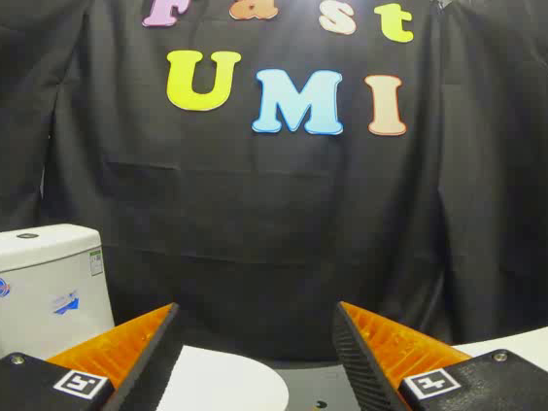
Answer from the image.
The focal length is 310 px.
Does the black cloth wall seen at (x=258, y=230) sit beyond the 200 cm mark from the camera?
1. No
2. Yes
1.
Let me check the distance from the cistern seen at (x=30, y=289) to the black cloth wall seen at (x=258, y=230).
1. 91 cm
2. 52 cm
1.
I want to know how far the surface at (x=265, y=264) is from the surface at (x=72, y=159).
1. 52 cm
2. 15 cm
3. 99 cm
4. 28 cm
3.
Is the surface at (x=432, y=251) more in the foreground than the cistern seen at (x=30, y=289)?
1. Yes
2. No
2.
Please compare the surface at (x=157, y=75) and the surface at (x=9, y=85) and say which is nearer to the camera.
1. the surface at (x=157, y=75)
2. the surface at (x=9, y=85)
2.
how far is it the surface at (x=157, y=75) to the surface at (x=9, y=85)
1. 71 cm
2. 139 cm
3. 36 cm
1.
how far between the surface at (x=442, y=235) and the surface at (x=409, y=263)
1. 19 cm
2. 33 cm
1.
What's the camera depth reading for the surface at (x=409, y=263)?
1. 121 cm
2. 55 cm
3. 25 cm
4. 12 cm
1.
